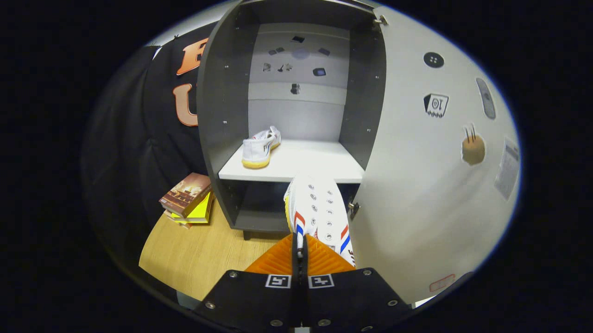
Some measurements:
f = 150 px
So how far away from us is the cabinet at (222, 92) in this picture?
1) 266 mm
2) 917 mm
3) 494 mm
1)

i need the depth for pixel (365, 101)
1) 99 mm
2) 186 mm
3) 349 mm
3)

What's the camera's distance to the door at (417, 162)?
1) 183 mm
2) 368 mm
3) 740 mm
1)

